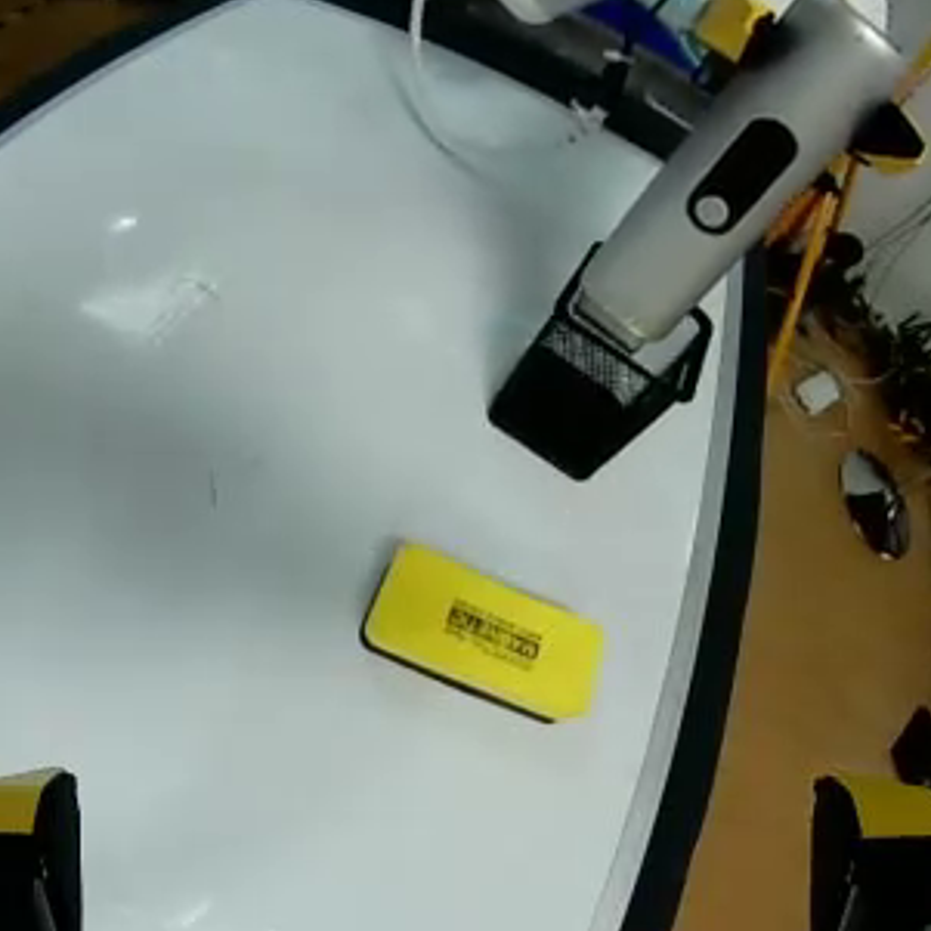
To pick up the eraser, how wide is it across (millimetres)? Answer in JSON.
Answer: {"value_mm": 52}
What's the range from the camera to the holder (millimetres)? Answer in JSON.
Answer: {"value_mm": 323}
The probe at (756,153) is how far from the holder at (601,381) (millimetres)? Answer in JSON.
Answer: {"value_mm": 151}
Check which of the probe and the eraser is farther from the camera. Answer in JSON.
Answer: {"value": "eraser"}
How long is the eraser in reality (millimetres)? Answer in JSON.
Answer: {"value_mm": 111}
